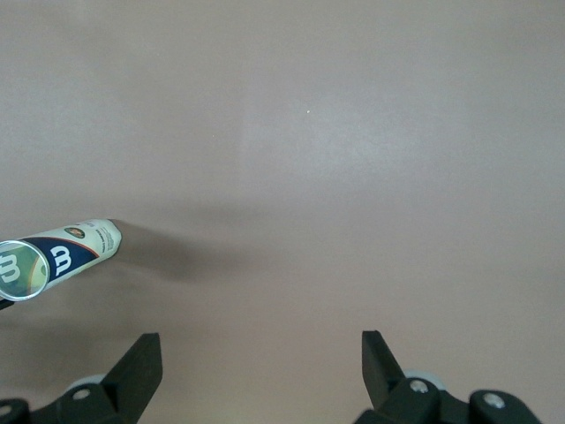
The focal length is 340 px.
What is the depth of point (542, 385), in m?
0.647
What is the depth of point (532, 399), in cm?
65.0
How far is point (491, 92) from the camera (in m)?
0.584
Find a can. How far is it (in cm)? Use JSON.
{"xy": [38, 261], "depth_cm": 43.9}
